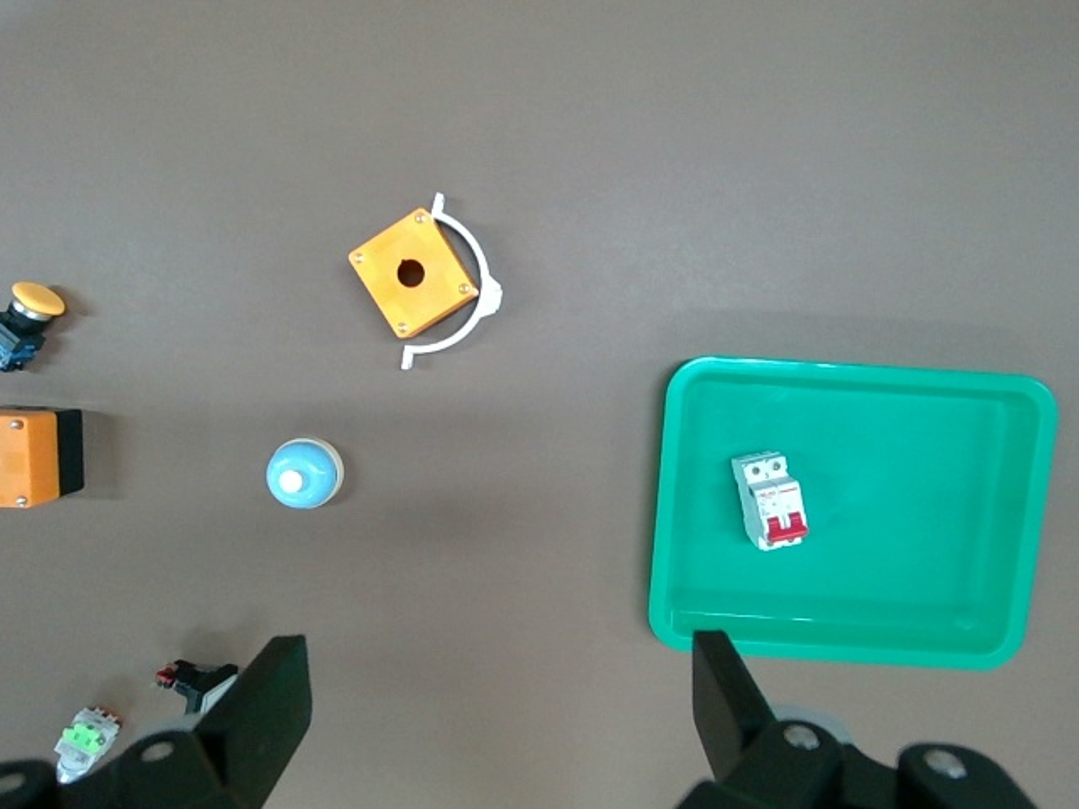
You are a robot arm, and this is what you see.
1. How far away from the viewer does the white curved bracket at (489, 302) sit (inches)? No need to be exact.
~22 inches
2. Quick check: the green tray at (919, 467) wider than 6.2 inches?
Yes
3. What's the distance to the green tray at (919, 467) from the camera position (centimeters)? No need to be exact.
~58 centimeters
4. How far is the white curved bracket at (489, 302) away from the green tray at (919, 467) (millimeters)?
~412 millimeters
